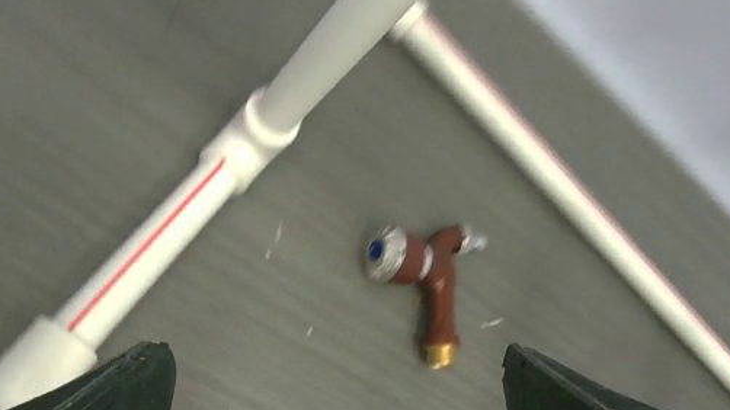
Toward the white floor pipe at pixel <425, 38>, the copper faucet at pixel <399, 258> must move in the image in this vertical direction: up.
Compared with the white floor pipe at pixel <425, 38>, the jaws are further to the left in the image.
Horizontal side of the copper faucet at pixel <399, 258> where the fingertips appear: left
